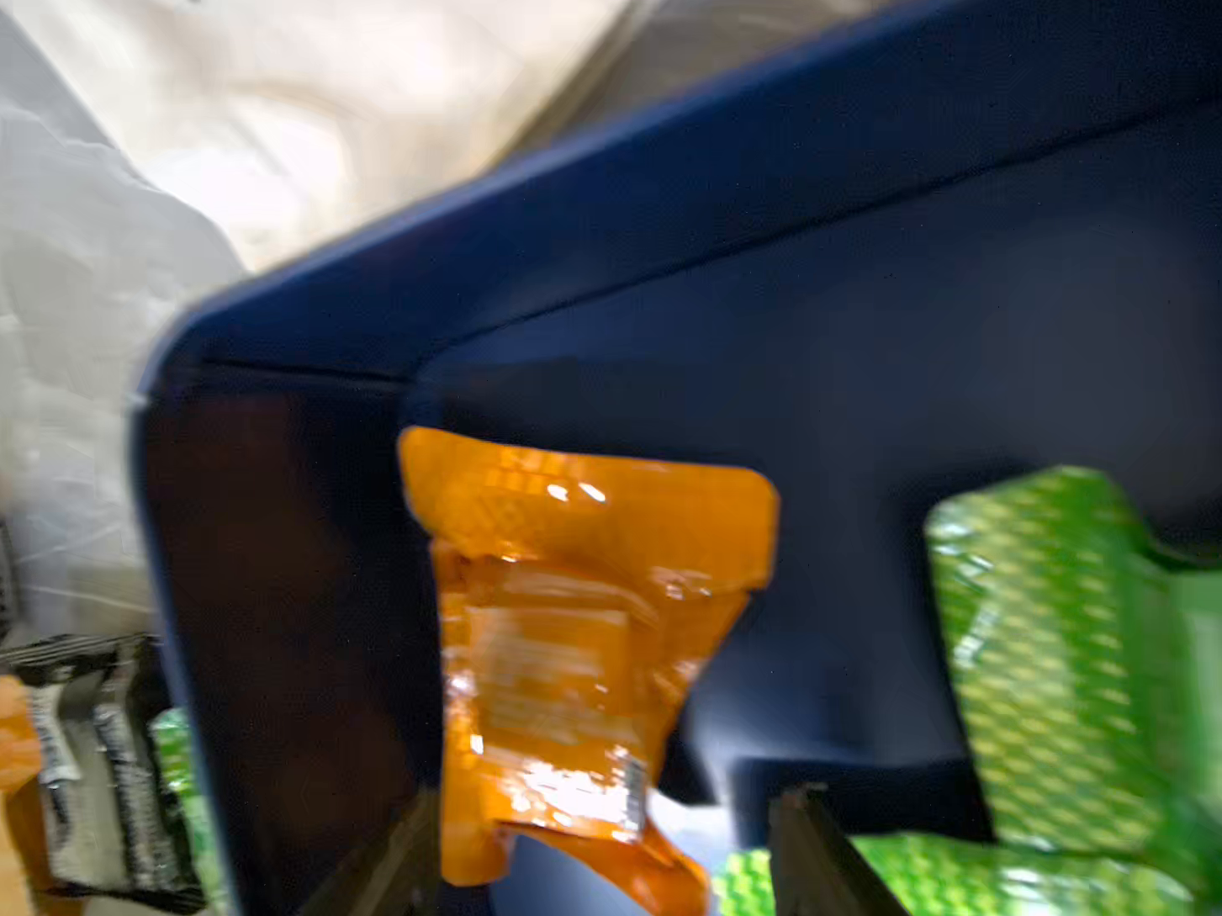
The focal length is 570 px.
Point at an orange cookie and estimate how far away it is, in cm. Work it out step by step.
Position in the image: (557, 635)
Endpoints: (543, 842), (592, 456)
Size in pixels = sqrt((592 - 543)^2 + (842 - 456)^2) = 389 px
Physical size ≈ 6.9 cm
Depth = focal length * physical size / size in pixels = 570 * 6.9 / 389 = 10.1 cm
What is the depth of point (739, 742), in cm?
11.9
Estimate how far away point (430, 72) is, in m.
0.118
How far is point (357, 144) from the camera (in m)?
0.123
